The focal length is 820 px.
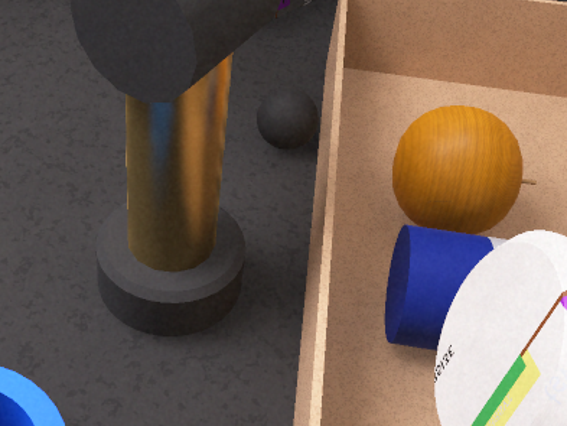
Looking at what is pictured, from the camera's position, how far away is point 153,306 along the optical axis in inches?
15.69

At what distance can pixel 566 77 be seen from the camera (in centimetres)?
59.7

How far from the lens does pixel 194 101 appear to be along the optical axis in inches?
13.12

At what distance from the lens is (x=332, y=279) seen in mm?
458

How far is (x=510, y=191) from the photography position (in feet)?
1.478

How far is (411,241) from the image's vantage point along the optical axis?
1.314 ft

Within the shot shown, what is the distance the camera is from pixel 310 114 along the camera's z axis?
0.514 metres

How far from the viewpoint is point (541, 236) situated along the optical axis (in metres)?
0.288
